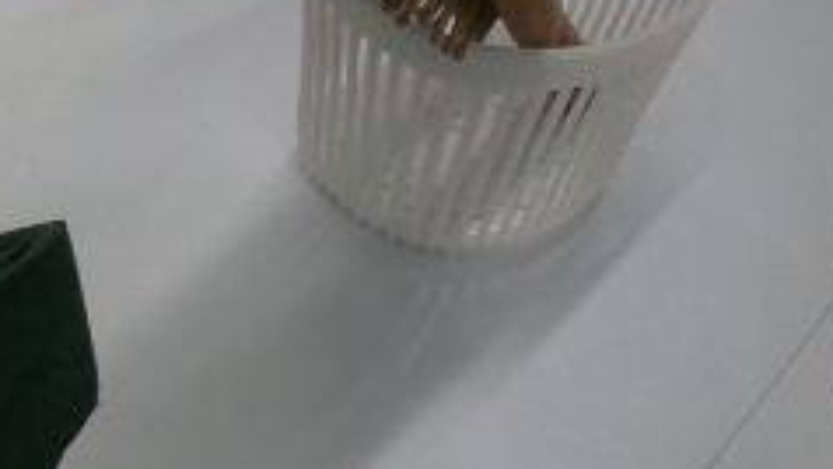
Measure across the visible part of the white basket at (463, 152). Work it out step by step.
Physical size ≈ 10.4 cm
Edge pixels: (302, 75), (663, 75)
Apparent size = 663 − 302 = 361 px
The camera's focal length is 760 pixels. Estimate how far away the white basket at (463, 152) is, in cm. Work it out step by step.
Depth = focal length × physical size ÷ apparent size = 760 × 10.4 ÷ 361 = 21.9 cm
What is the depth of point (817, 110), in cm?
33.9
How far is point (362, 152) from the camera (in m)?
0.23
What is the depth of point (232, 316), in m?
0.23
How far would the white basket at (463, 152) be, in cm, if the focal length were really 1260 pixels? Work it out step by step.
Depth = focal length × physical size ÷ apparent size = 1260 × 10.4 ÷ 361 = 36.3 cm
